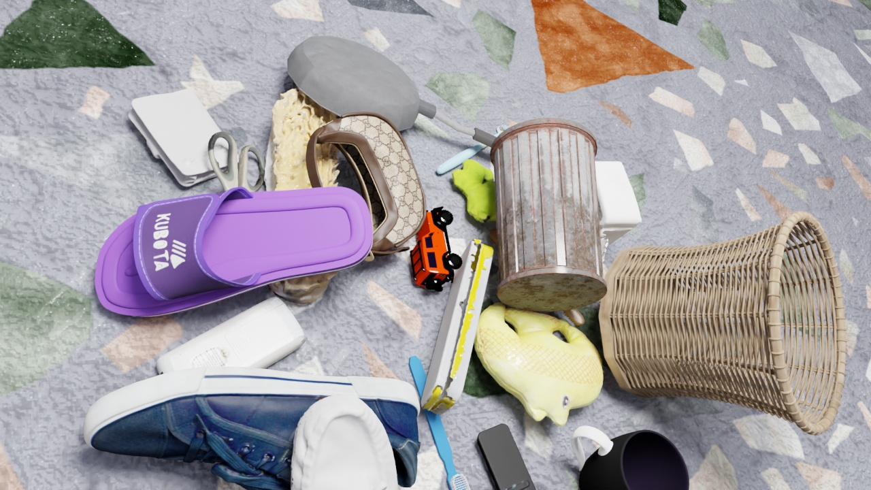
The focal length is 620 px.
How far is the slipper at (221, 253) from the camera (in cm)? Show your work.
Edges: (94, 276), (368, 208)
Physical size across the line of sight ≈ 26.4 cm
Apparent size = sqrt((368 - 94)^2 + (276 - 208)^2) = 282 px
Depth = focal length * physical size / apparent size = 620 * 26.4 / 282 = 58.0 cm
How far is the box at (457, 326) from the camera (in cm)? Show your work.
Edges: (482, 242), (437, 414)
Physical size across the line of sight ≈ 19.8 cm
Apparent size = sqrt((482 - 437)^2 + (414 - 242)^2) = 178 px
Depth = focal length * physical size / apparent size = 620 * 19.8 / 178 = 69.0 cm
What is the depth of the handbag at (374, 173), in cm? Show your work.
Edges: (321, 126), (417, 232)
Physical size across the line of sight ≈ 16.1 cm
Apparent size = sqrt((417 - 321)^2 + (232 - 126)^2) = 143 px
Depth = focal length * physical size / apparent size = 620 * 16.1 / 143 = 69.8 cm
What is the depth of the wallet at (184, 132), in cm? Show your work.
Edges: (155, 94), (210, 178)
Physical size across the line of sight ≈ 11.4 cm
Apparent size = sqrt((210 - 155)^2 + (178 - 94)^2) = 100 px
Depth = focal length * physical size / apparent size = 620 * 11.4 / 100 = 70.7 cm
